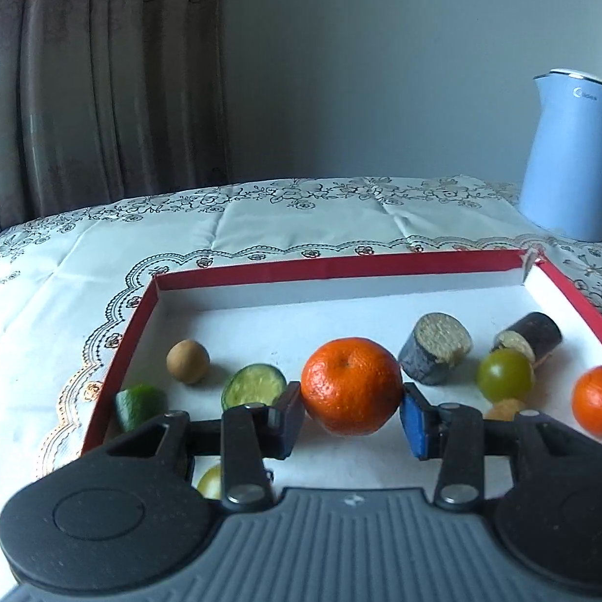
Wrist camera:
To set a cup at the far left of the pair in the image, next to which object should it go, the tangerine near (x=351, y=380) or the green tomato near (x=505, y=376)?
the tangerine

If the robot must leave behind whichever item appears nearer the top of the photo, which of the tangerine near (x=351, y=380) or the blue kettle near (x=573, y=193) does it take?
the tangerine

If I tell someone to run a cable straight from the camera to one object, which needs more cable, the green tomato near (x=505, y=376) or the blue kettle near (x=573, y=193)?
the blue kettle

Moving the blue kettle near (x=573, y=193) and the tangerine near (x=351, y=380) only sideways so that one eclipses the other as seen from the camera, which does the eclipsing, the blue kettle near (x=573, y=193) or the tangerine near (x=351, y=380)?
the tangerine

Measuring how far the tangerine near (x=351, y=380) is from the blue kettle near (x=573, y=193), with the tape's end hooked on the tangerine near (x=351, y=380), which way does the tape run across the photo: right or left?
right

